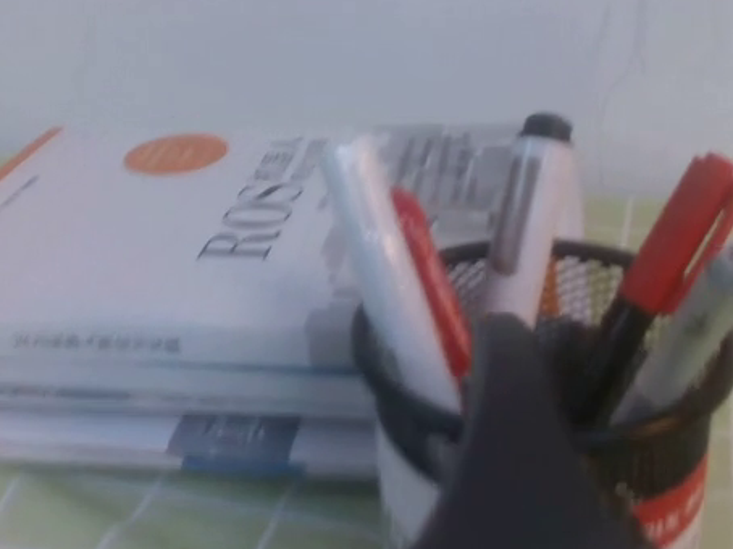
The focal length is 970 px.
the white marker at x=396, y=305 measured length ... 2.5 inches
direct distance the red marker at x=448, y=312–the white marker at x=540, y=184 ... 1.9 inches
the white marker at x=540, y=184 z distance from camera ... 10.6 inches
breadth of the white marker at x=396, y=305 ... 0.6 inches
